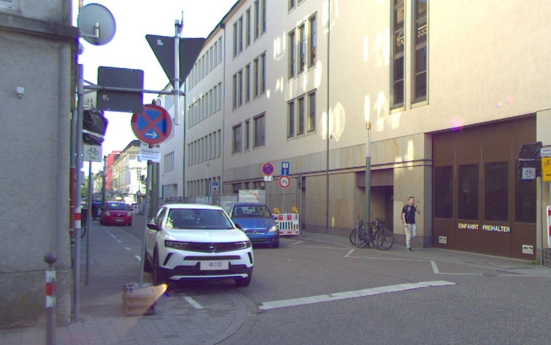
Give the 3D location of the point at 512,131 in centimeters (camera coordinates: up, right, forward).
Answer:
(121, 726, 1384)

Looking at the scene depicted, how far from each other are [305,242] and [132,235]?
7.89 meters

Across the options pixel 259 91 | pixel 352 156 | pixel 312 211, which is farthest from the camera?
pixel 259 91

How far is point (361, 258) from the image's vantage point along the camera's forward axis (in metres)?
12.1

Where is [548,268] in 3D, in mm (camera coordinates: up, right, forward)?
(-2096, 6236, 10118)

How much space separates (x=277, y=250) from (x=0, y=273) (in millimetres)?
8911

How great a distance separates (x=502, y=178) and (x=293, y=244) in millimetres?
7333

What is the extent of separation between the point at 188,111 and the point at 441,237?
134ft

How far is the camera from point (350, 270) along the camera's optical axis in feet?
33.6

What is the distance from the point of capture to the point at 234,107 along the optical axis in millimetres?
38467

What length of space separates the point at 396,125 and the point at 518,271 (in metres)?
9.69

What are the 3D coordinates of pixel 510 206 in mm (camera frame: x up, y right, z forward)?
(-1002, 7184, 13745)

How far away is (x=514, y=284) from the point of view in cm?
808

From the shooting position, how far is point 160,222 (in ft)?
30.8

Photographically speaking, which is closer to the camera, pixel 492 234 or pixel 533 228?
pixel 533 228

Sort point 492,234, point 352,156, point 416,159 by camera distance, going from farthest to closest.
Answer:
point 352,156 → point 416,159 → point 492,234

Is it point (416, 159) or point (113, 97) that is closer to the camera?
point (113, 97)

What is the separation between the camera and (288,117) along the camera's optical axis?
28864mm

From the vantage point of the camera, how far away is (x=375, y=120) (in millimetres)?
19991

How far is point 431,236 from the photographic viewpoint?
16976mm

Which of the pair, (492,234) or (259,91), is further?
(259,91)

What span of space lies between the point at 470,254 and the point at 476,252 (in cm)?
78

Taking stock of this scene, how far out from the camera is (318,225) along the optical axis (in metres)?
24.6
